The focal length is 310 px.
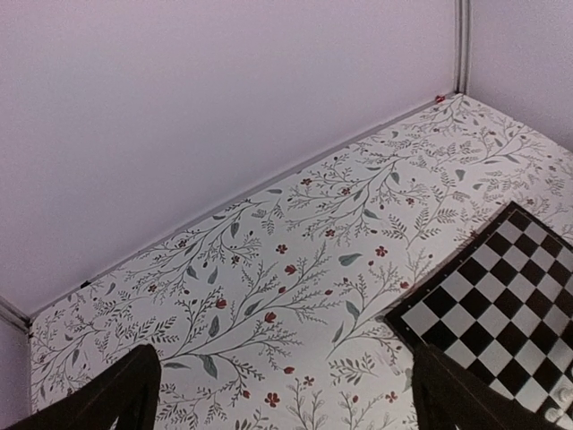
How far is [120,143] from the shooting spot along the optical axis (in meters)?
0.403

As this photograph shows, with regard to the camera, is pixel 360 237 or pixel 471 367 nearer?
pixel 471 367

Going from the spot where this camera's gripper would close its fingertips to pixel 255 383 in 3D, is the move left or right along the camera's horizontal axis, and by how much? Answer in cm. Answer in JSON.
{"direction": "left", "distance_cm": 3.3}

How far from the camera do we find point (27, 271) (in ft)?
1.364

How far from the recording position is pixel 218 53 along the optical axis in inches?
15.78

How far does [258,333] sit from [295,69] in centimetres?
40.8

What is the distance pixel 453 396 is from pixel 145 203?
0.503 m

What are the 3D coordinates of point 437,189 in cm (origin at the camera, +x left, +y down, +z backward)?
(-24.9, -3.5, -45.3)

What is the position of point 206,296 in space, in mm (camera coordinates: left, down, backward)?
(109, 121, -408)

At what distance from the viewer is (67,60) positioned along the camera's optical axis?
11.81 inches

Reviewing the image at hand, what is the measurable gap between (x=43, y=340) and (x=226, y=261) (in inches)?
15.17

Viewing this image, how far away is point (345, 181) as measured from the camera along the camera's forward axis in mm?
513

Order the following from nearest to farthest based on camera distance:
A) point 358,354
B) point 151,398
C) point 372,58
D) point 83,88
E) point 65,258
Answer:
point 151,398
point 358,354
point 83,88
point 65,258
point 372,58

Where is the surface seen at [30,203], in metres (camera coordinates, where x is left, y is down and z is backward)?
(0.399, -0.011, -0.368)

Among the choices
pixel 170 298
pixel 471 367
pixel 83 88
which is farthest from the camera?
pixel 170 298

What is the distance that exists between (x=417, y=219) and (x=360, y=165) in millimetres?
159

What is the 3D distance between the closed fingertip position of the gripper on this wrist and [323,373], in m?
0.250

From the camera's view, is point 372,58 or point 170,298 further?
point 372,58

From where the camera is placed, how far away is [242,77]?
44.0cm

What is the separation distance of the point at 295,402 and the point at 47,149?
0.468m

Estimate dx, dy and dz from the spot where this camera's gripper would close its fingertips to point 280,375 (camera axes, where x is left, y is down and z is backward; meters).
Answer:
(0.004, 0.134, -0.218)

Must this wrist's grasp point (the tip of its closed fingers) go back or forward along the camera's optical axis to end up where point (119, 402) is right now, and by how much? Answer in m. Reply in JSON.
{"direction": "back", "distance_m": 0.028}

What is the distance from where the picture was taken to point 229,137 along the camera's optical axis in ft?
1.601

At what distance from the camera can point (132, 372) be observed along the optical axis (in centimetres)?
7.5

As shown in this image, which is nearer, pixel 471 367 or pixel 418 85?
pixel 471 367

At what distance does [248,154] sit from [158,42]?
0.244m

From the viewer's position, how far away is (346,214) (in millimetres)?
460
